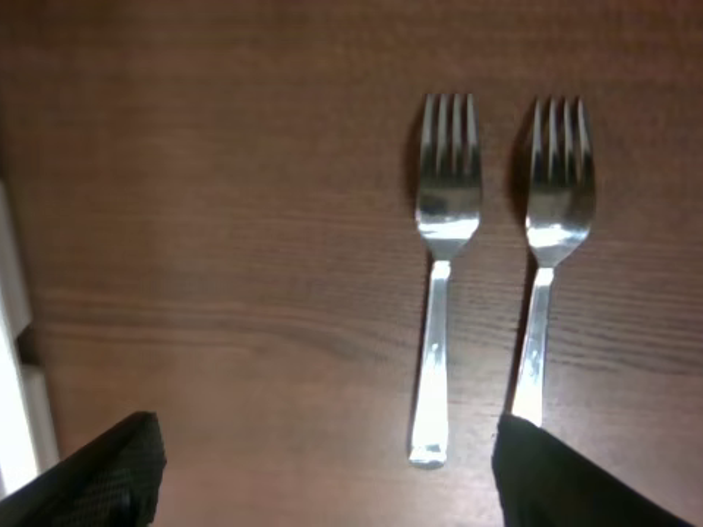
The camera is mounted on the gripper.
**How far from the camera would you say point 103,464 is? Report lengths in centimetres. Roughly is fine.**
It's about 7 centimetres away.

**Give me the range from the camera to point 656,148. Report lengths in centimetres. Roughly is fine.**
I'd say 21 centimetres.

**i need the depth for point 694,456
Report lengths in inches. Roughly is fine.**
It's 10 inches away.

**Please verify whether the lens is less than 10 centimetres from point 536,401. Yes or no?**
No.

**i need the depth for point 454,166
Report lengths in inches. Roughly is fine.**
8 inches.

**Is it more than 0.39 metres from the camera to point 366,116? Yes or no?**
No.

